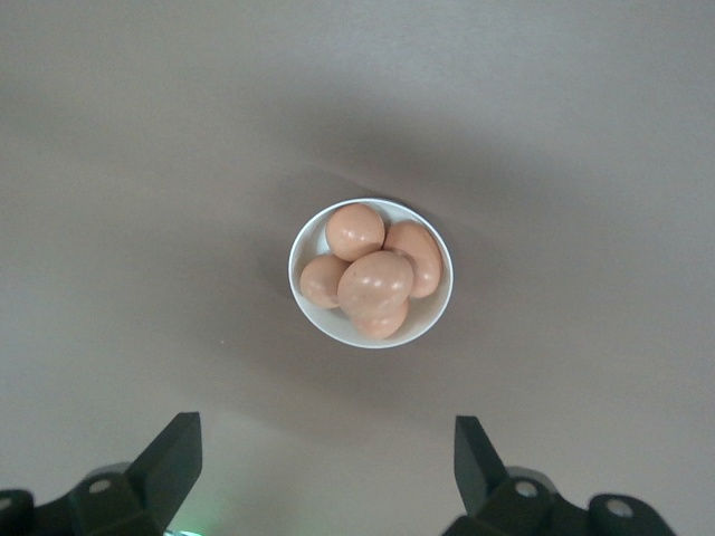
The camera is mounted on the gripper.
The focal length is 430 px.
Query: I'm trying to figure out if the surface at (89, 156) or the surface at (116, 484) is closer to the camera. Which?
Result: The surface at (116, 484)
